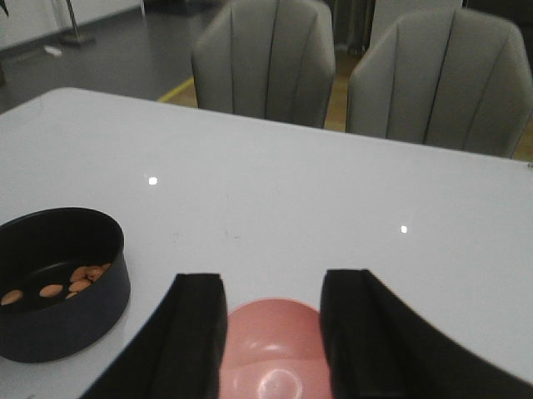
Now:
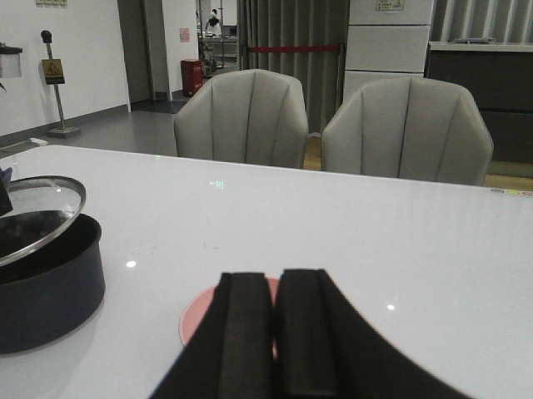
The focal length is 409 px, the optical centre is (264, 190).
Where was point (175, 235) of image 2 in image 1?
[196, 217]
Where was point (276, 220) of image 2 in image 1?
[297, 201]
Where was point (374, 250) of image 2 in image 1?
[396, 245]
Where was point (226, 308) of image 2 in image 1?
on the gripper
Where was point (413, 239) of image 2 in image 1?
[438, 232]
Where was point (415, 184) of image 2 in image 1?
[446, 154]
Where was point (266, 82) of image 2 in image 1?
[291, 9]
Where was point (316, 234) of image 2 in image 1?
[337, 221]
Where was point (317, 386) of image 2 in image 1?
on the gripper
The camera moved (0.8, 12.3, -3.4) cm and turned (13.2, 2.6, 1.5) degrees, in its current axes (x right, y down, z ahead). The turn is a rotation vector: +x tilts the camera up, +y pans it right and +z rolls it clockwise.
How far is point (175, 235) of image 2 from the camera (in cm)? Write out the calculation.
In image 1: (196, 217)
Lens distortion: small
Without the rotation = (196, 217) rotated by (-13.2, -2.6, -1.5) degrees = (175, 318)
Parallax in y = 318 − 235 = 83 px
Pixels from centre = 318 − 190 = 128 px
Depth = (focal length × move down − pixels from centre × move ahead) / parallax = (409 × 12.3 − 128 × (-3.4)) / 83 = (5030.7 − (-435.2)) / 83 = 5465.9 / 83 = 65.9 cm
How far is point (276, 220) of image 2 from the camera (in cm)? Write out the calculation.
In image 1: (297, 201)
Lens distortion: small
Without the rotation = (297, 201) rotated by (-13.2, -2.6, -1.5) degrees = (281, 297)
Parallax in y = 297 − 220 = 77 px
Pixels from centre = 297 − 190 = 107 px
Depth = (focal length × move down − pixels from centre × move ahead) / parallax = (409 × 12.3 − 107 × (-3.4)) / 77 = (5030.7 − (-363.8)) / 77 = 5394.5 / 77 = 70.1 cm
